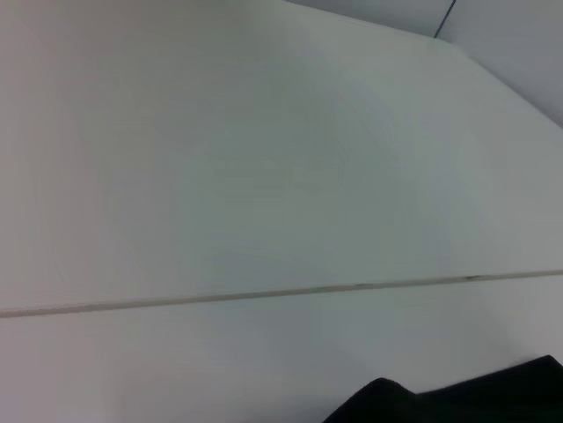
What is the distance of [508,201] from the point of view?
0.553 metres

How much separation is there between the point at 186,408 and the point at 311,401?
6.6 centimetres

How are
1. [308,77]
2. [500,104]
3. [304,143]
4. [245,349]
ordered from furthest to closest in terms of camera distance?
[500,104] → [308,77] → [304,143] → [245,349]

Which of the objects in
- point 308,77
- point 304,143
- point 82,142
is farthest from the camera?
point 308,77

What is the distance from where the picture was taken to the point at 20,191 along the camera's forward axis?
0.318 metres

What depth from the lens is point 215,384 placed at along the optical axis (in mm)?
265

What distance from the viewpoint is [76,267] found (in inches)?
11.42

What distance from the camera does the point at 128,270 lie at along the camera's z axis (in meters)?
0.301

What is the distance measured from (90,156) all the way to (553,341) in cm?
35.6

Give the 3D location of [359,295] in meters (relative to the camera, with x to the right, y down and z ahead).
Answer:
(0.056, 0.054, 0.357)

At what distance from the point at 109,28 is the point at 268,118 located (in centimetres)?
18.5

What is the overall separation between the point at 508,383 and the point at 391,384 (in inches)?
3.29

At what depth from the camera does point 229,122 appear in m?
0.471

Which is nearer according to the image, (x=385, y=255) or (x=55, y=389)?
(x=55, y=389)

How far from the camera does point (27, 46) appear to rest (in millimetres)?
452

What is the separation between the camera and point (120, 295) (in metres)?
0.286

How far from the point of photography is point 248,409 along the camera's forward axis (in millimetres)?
261

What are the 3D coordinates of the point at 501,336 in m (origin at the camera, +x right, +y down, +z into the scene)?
(0.158, 0.085, 0.378)

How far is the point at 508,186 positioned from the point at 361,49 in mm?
312

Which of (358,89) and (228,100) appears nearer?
(228,100)

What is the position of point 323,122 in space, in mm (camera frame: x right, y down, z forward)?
(48, -93, 540)

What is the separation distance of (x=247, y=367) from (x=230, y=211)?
125mm

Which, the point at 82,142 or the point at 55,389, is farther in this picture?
the point at 82,142
